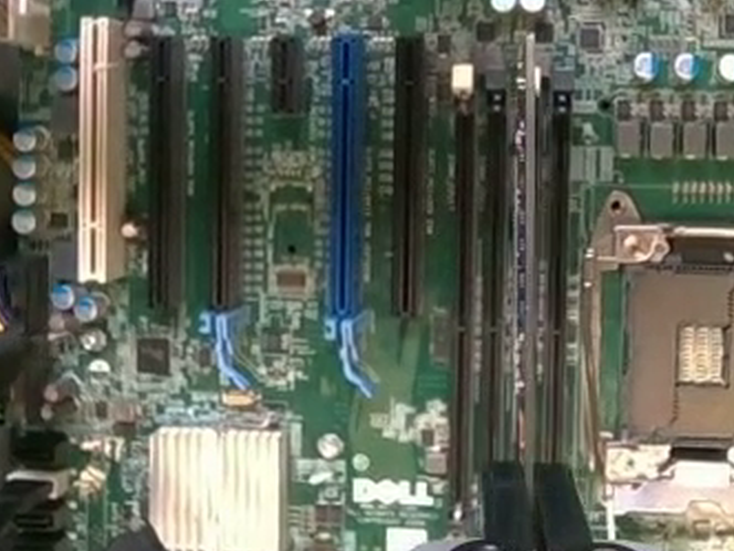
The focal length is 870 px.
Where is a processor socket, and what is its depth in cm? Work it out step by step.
Location: (704, 348)
Edge pixels: (697, 499), (707, 225)
Apparent size = sqrt((707 - 697)^2 + (499 - 225)^2) = 274 px
Actual size ≈ 8.7 cm
Depth = focal length * actual size / apparent size = 870 * 8.7 / 274 = 27.6 cm
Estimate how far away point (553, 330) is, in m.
0.28
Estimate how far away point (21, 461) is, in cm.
29.2
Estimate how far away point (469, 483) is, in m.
0.29
